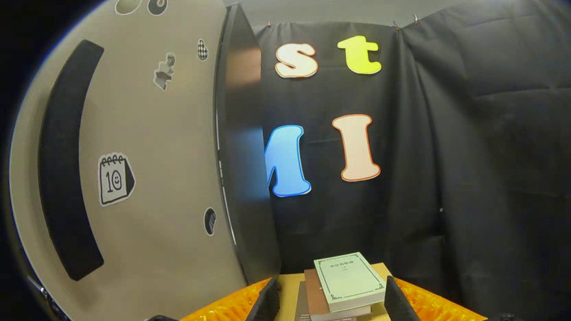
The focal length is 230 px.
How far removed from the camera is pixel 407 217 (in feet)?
2.503

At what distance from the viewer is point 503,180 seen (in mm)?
450

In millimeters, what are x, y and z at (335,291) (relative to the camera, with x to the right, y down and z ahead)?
(113, 369, 449)

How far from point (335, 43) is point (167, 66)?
992 millimetres

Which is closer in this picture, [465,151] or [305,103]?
[465,151]

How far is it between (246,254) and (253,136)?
344mm

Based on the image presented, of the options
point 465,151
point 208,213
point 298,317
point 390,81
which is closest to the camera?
point 208,213

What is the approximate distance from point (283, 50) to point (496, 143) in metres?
1.002

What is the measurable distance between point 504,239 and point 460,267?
0.222 metres

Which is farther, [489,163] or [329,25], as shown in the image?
[329,25]

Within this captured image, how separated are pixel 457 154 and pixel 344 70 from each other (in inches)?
25.16

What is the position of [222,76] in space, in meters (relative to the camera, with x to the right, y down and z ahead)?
(-0.128, -0.184, 0.386)

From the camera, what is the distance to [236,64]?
453 mm

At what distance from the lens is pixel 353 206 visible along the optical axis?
32.44 inches

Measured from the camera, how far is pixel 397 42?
35.58 inches

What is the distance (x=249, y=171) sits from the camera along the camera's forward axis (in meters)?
0.507

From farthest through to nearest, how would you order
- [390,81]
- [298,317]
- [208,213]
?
[390,81], [298,317], [208,213]

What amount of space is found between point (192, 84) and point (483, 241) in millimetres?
939

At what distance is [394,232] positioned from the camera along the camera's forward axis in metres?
0.782

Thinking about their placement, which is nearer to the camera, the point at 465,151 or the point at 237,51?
the point at 237,51

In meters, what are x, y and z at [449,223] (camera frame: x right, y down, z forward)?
(0.613, 0.254, 0.627)

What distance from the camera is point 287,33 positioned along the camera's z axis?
3.250ft

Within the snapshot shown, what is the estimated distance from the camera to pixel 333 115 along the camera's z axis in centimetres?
88.4
